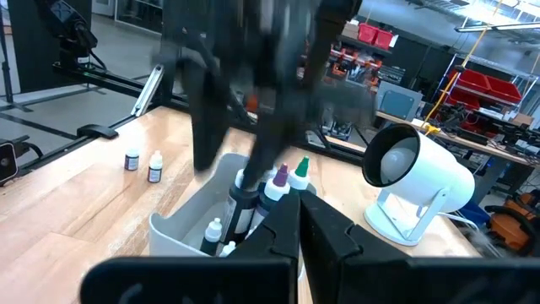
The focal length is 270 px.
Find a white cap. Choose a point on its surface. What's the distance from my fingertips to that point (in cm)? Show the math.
Where the fingertips would meet: at (298, 199), depth ≈ 10.9 cm
White cap: at (213, 233), depth ≈ 29.8 cm
Forward = object depth − fingertip depth = 29.8 − 10.9 = 18.9 cm
Right of the fingertips ≈ -7.5 cm
Down from the fingertips ≈ 6.9 cm
Straight-line distance = √(forward² + right² + down²) = √(18.9² + (-7.5)² + 6.9²) = 21.5 cm
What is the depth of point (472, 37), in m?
4.229
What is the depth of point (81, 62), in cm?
69.0
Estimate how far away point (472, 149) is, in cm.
228.6
